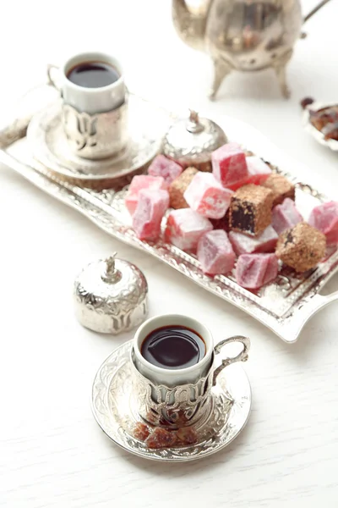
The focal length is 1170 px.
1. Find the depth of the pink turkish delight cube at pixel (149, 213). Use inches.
About 37.0 in.
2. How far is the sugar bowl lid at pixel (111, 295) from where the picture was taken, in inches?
About 34.6 in.
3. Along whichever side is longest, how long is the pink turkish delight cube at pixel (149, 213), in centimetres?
About 4.1 cm.
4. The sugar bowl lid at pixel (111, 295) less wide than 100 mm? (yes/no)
Yes.
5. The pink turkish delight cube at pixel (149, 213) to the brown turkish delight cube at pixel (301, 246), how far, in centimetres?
About 12.5 cm.
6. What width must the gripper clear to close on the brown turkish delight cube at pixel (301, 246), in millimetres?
About 35 mm.
